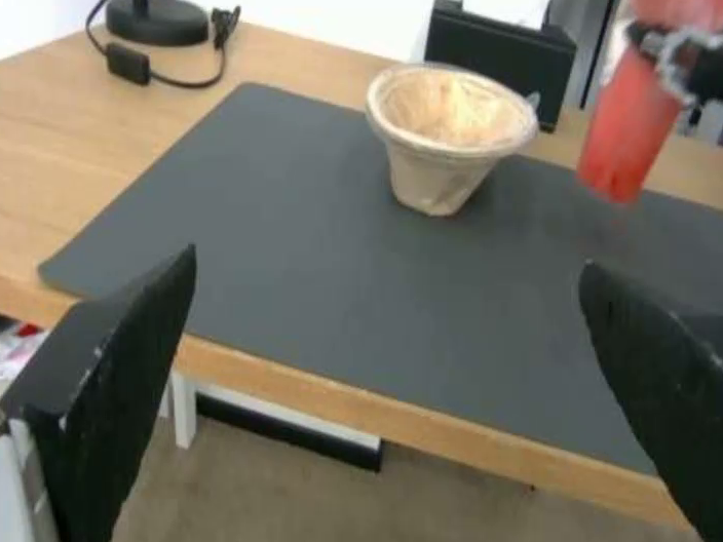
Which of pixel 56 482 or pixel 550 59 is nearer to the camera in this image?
pixel 56 482

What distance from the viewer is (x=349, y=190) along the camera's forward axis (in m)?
0.468

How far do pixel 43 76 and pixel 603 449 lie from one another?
60.5cm

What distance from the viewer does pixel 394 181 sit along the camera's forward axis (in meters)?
0.450

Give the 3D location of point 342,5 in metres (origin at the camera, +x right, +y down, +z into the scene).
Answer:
(-0.034, -0.341, 0.857)

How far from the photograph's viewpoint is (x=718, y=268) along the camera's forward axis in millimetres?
485

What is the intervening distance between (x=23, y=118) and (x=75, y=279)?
0.756ft

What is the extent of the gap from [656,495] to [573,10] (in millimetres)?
2930

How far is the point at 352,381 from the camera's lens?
0.299 meters

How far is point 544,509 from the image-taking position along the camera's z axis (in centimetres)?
132.1

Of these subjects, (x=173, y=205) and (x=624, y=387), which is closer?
(x=624, y=387)

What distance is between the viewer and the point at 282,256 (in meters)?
0.376

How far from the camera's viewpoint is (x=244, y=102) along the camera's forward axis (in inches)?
22.84

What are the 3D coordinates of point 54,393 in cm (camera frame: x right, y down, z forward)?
(-5.1, 1.5, 8.0)

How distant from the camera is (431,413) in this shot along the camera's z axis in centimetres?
29.3

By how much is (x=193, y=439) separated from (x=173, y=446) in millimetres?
51

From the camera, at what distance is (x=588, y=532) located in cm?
129.6

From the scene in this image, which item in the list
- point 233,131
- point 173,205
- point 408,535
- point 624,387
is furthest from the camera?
point 408,535

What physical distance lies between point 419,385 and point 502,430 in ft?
0.170

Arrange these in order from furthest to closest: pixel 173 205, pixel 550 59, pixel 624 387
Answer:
pixel 550 59 → pixel 173 205 → pixel 624 387

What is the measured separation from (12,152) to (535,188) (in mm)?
506

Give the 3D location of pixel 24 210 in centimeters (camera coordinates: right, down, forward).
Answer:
(-25.4, -3.4, 36.5)

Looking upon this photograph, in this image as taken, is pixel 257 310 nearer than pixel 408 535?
Yes
